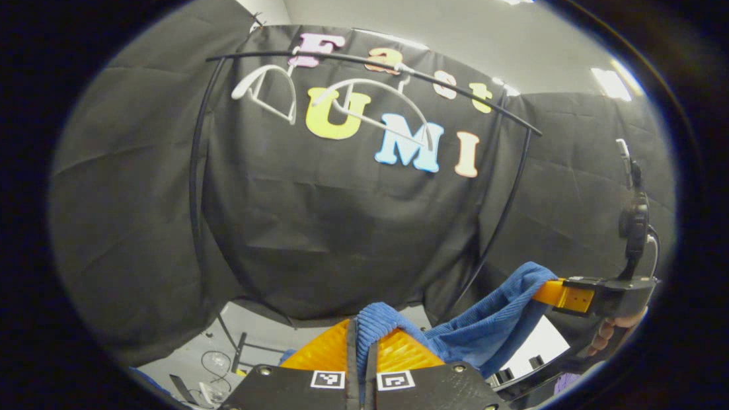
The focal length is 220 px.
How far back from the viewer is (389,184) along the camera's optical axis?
105.7 centimetres

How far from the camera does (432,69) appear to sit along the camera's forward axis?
2.984ft

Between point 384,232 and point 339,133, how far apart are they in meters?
0.627

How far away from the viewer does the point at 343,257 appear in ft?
3.561

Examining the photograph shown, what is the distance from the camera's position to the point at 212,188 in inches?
35.64

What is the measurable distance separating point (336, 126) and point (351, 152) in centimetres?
17.9

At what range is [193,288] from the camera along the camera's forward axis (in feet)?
2.286

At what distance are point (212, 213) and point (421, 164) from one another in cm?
118.2

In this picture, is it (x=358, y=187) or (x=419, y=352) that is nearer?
(x=419, y=352)

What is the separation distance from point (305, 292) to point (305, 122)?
1064 millimetres

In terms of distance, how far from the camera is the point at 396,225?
3.614 feet

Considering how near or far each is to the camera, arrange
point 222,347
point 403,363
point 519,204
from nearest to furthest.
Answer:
point 403,363 < point 222,347 < point 519,204

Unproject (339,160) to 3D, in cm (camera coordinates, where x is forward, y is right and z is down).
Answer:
(98.9, -12.0, -24.4)

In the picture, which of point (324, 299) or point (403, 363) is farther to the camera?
point (324, 299)

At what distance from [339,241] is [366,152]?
526 millimetres

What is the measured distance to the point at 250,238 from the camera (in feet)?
3.274

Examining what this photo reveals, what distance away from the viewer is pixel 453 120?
104.2 centimetres

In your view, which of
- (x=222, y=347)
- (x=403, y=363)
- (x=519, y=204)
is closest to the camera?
(x=403, y=363)

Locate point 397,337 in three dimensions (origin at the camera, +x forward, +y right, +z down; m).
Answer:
(0.098, 0.020, 0.086)

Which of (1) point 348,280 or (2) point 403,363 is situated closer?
(2) point 403,363

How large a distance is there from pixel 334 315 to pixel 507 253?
1.185 metres

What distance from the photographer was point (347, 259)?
1.095 meters

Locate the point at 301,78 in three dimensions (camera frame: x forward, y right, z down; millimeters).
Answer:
(908, -335, -778)
